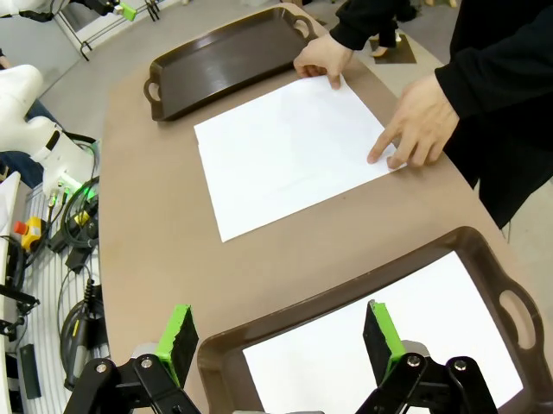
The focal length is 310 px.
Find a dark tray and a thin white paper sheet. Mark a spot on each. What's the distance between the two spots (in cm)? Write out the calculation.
Dark tray: at (227, 379), depth ≈ 35.4 cm
Thin white paper sheet: at (289, 150), depth ≈ 50.1 cm
Difference across the image ≈ 32.4 cm
Depth difference = 50.1 - 35.4 = 14.7 cm
Total distance = √(difference across the image² + depth difference²) = √(32.4² + 14.7²) = 35.6 cm
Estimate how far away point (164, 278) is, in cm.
44.6
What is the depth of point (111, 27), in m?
3.507
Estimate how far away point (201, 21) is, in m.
2.910
